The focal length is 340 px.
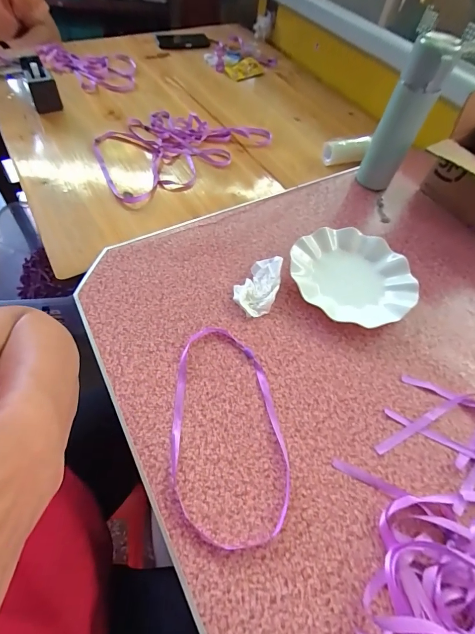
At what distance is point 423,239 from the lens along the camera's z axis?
61.6 cm

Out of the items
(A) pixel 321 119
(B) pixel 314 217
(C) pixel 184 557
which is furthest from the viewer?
(A) pixel 321 119

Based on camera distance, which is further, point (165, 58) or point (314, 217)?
point (165, 58)

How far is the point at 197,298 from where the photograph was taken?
1.632ft

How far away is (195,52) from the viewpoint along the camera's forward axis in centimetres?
95.6

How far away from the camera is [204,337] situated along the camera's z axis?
463 millimetres

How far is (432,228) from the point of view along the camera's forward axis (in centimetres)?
63.4

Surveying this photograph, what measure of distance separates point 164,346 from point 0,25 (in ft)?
4.17

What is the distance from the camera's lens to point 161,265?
1.711ft

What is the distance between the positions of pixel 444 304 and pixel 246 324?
12.24 inches

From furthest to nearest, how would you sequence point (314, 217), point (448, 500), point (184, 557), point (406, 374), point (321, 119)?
1. point (321, 119)
2. point (314, 217)
3. point (406, 374)
4. point (448, 500)
5. point (184, 557)

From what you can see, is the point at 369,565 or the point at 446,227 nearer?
the point at 369,565

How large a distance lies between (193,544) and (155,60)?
117.6 centimetres

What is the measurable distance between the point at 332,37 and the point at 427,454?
1.05 meters

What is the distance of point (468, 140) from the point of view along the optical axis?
64.6 centimetres

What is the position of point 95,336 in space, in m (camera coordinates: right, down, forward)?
(-0.191, 0.025, 0.445)

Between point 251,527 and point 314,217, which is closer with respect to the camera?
point 251,527

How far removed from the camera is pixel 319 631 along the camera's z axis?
0.33 meters

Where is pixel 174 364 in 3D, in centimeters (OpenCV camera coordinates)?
(-8.2, 6.0, 43.9)

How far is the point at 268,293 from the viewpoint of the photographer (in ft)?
1.63

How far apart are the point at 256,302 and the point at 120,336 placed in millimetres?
194

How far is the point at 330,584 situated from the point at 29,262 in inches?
52.84

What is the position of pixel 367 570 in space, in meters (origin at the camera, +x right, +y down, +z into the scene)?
(0.125, 0.245, 0.354)
